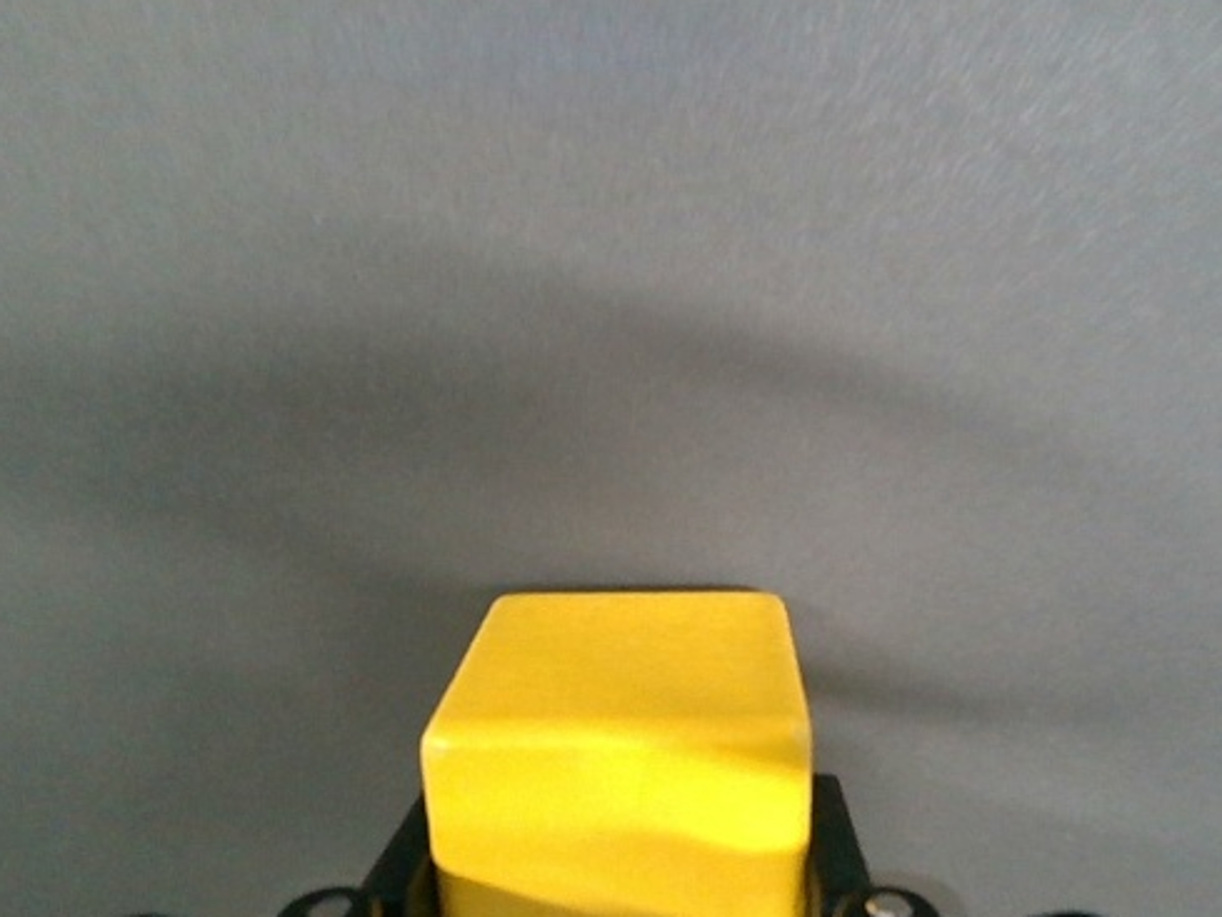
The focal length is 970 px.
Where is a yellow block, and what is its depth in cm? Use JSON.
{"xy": [615, 743], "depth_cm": 12.5}
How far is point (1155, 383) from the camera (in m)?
0.166
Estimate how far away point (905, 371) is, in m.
0.165
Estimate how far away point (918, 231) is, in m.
0.160
